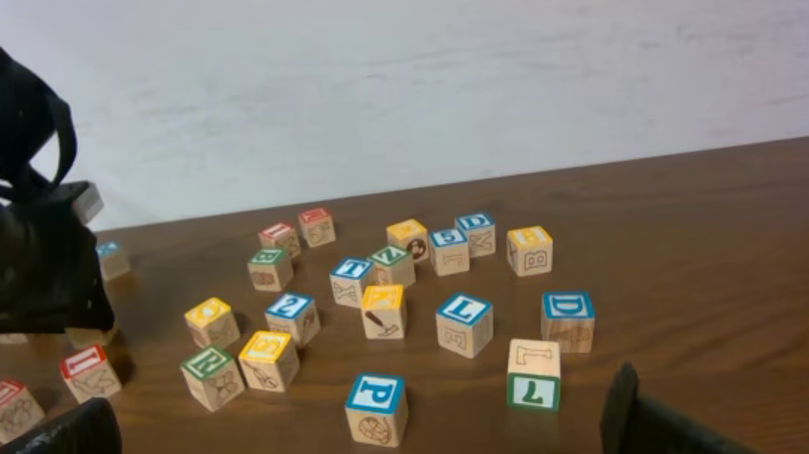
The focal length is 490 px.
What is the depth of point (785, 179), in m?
0.492
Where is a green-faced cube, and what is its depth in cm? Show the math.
Pixel: (210, 371)
Endpoints: (197, 354), (229, 401)
Apparent size = sqrt((229 - 197)**2 + (401 - 354)**2) = 57 px
True size ~ 4.0 cm
Distance from the camera = focal length * true size / apparent size = 490 * 4.0 / 57 = 34.4 cm
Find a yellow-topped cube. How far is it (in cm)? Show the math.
Pixel: (383, 299)
Endpoints: (383, 286), (383, 338)
Apparent size = 338 - 286 = 52 px
True size ~ 4.0 cm
Distance from the camera = focal length * true size / apparent size = 490 * 4.0 / 52 = 37.7 cm
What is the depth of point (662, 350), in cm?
32.3
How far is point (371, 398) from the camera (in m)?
0.286
